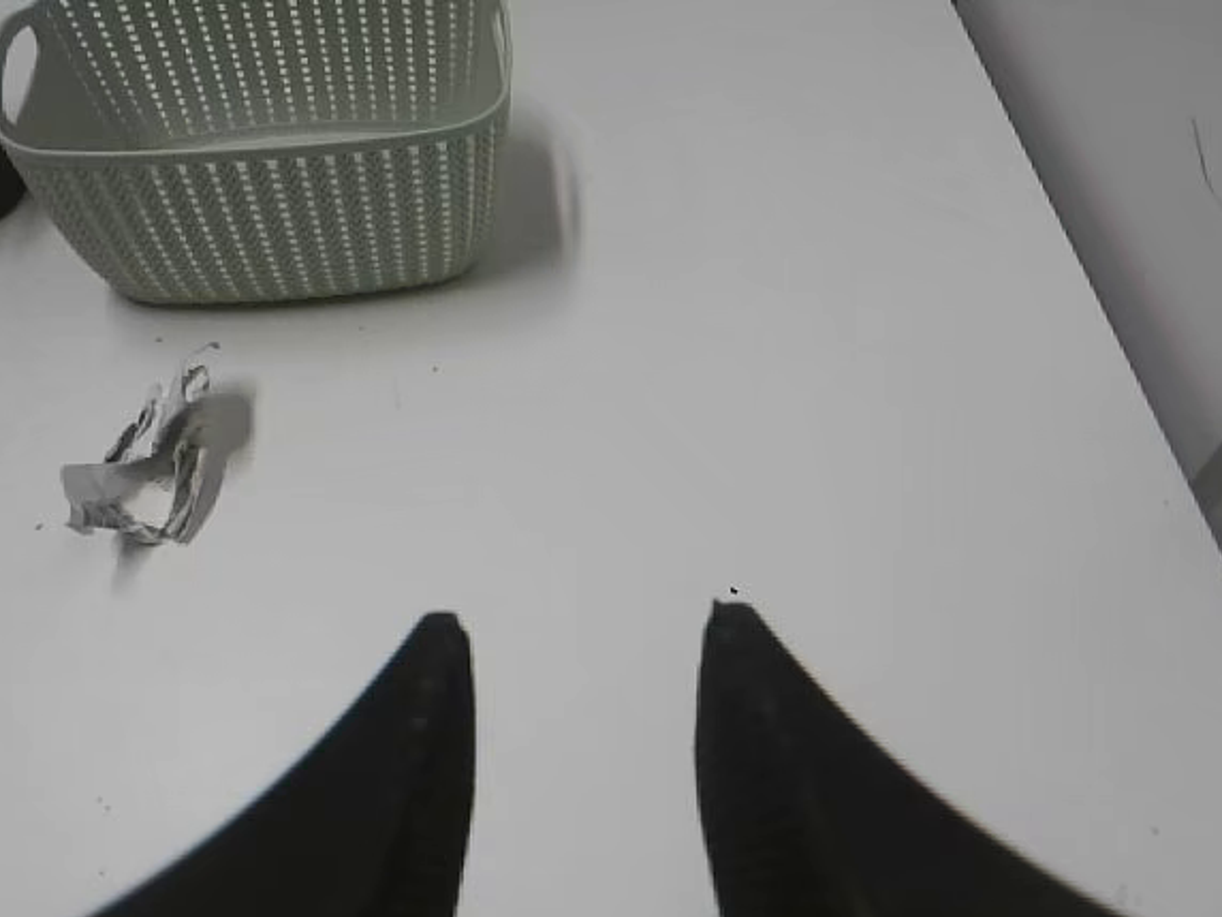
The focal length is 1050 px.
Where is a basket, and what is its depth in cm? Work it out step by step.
Location: (225, 150)
Endpoints: (7, 151), (496, 151)
Apparent size = 496 - 7 = 489 px
Real size ≈ 18.4 cm
Depth = focal length × real size / apparent size = 1050 × 18.4 / 489 = 39.5 cm
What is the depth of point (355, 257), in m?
0.450
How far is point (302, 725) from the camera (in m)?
0.353
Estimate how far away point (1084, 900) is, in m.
0.068
